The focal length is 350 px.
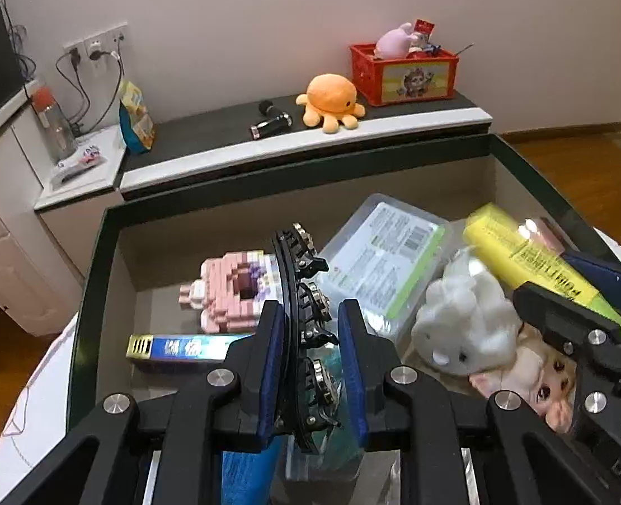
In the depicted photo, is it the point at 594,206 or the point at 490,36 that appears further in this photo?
the point at 594,206

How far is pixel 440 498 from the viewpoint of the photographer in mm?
46

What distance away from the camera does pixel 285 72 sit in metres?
1.07

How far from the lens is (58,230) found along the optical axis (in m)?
0.84

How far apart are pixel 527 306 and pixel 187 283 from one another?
0.19m

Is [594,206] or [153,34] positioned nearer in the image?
[153,34]

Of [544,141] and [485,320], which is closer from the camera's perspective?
[485,320]

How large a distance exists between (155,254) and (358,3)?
1136 mm

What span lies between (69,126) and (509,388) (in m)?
1.29

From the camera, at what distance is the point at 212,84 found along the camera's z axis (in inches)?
40.63

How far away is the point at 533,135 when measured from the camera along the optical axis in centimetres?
154.4

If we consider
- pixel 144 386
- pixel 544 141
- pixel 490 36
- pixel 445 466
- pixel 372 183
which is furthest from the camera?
pixel 544 141

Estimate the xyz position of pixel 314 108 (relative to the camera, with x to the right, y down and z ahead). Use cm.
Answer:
(1.3, -40.6, 92.2)

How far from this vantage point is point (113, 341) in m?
0.16

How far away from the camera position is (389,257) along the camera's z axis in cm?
17.7

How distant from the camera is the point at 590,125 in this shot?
5.242 ft

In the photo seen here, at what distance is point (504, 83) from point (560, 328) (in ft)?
5.42

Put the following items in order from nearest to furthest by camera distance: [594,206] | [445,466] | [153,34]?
[445,466] → [153,34] → [594,206]

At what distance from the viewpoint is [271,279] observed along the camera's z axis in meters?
0.18

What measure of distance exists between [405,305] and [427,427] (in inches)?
3.83

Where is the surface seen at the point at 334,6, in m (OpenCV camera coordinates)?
(0.084, -0.806, 0.928)

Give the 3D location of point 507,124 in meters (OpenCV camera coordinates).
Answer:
(1.010, -0.628, 1.465)

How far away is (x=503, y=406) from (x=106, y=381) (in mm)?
165
